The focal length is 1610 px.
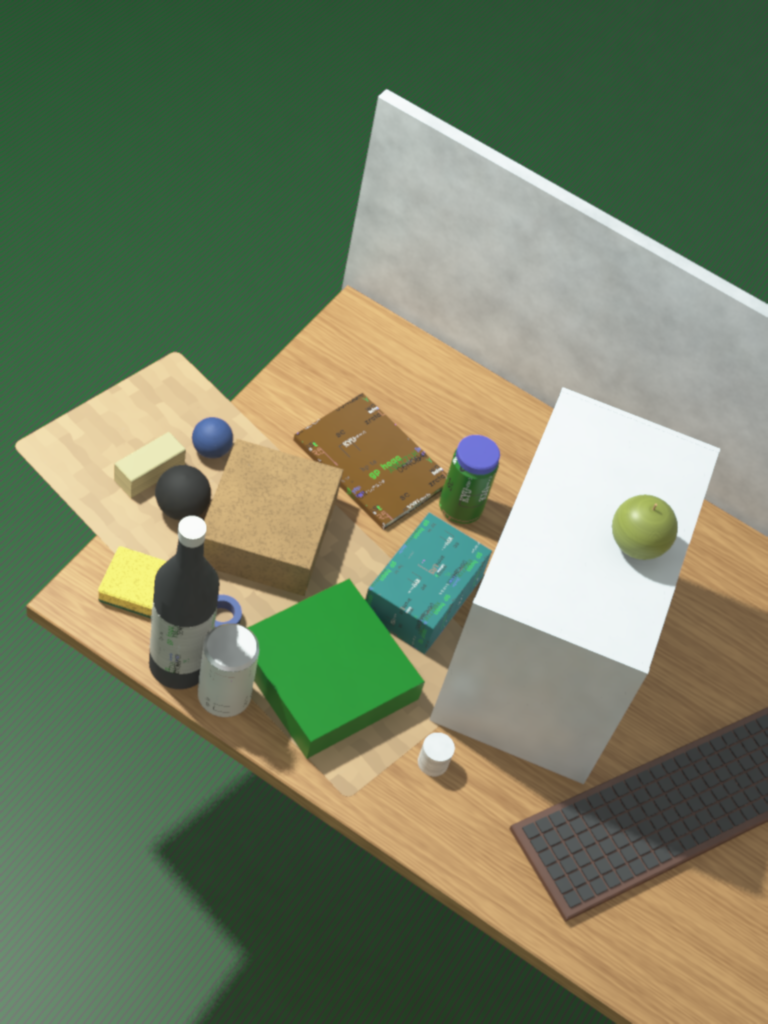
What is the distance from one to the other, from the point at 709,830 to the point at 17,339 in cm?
205.4

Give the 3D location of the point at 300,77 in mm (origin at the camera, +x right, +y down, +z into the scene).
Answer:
(-212, -1105, 4092)

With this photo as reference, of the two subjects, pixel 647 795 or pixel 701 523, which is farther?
pixel 701 523

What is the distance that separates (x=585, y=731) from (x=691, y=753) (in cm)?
19.8

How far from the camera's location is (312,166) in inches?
154.02

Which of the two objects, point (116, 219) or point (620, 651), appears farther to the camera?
point (116, 219)

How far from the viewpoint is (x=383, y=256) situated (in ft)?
7.707

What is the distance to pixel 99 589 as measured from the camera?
202.7 cm

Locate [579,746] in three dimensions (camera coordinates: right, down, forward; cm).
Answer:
(23.6, 28.3, 194.0)

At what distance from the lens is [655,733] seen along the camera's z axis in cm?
206.1

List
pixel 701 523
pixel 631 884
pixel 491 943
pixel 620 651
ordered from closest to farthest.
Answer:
1. pixel 620 651
2. pixel 631 884
3. pixel 701 523
4. pixel 491 943

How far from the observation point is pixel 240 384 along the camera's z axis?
3488 millimetres

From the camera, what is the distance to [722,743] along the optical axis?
6.718 feet

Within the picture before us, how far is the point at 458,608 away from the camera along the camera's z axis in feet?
6.942

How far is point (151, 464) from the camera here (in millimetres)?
2132

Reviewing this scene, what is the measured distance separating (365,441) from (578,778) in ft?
1.847

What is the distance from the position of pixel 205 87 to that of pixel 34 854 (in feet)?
6.746

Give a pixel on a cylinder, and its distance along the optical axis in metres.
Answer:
(435,754), 1.948 metres

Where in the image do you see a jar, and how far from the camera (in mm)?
[469,479], 2116 mm
